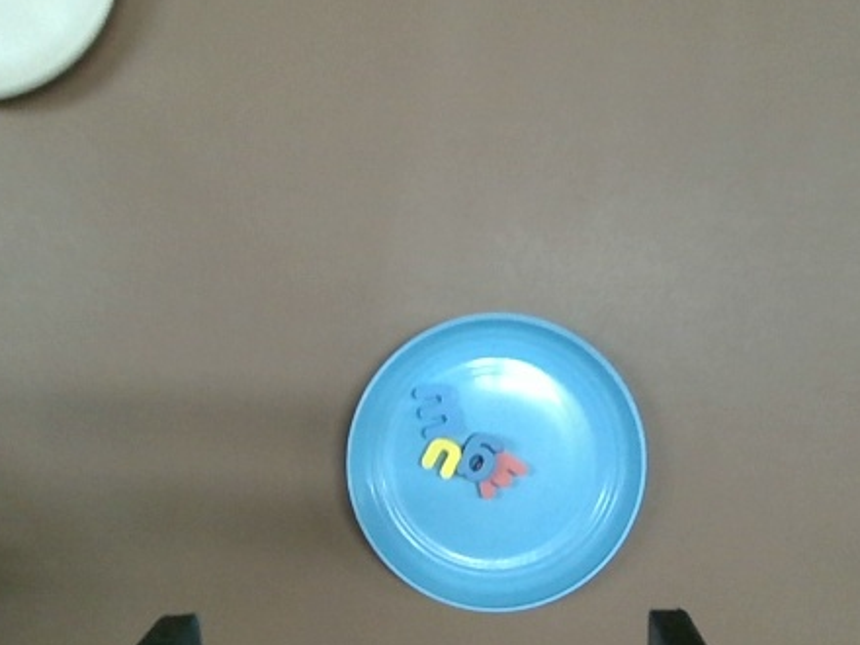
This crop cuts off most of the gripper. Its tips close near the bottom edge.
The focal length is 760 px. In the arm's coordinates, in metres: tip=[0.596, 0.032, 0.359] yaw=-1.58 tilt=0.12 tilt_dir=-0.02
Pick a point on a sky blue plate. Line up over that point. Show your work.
Sky blue plate: pixel (497, 442)
Where the gripper would land: (456, 437)
Error right in the picture ≈ 0.028 m
Error up in the picture ≈ -0.004 m
Picture right, in the arm's axes = (cos(yaw), sin(yaw)) = (cos(-1.58), sin(-1.58)) = (-0.009, -1.000)
Picture up, in the arm's axes = (-sin(yaw), cos(yaw)) = (1.000, -0.009)
Move = error right · picture right + error up · picture up = 0.028 · (-0.009, -1.000) + (-0.004) · (1.000, -0.009) = (-0.004, -0.028) m
Target = tip + move = (0.596, 0.032) + (-0.004, -0.028) = (0.592, 0.004) m
Length of the move = √((-0.004)² + (-0.028)²) = 0.028 m
Lined up to begin with (within 0.02 m)? 0.028 ≥ 0.02, so no
